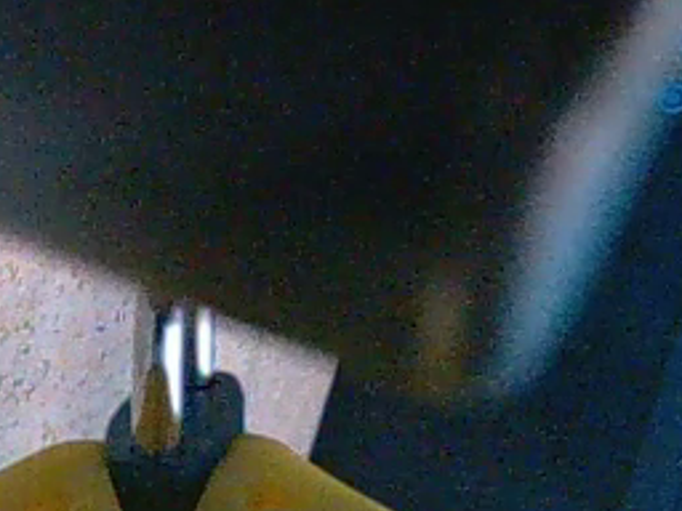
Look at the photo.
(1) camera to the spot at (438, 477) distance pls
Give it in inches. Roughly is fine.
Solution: Roughly 26 inches.
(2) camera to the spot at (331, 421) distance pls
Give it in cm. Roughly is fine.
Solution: 67 centimeters or so.
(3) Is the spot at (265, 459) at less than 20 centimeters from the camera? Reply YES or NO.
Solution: YES
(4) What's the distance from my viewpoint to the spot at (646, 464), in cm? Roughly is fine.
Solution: That's 65 centimeters.
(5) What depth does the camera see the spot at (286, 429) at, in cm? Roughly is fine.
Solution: It's about 50 centimeters away.
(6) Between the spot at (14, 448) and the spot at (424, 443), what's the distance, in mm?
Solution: The distance is about 495 millimeters.
